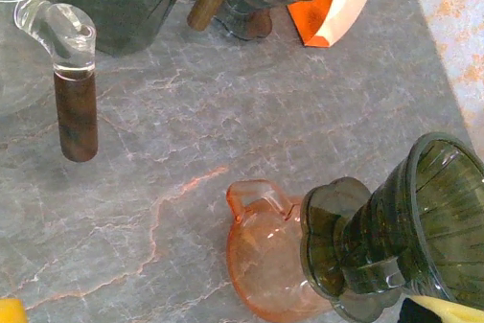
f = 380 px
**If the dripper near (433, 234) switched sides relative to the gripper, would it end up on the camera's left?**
Yes

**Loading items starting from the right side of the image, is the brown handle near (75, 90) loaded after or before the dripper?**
After

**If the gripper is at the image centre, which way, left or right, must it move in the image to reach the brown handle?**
Left

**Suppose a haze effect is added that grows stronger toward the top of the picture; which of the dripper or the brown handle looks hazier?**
The brown handle

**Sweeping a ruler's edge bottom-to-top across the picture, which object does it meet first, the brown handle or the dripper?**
The dripper

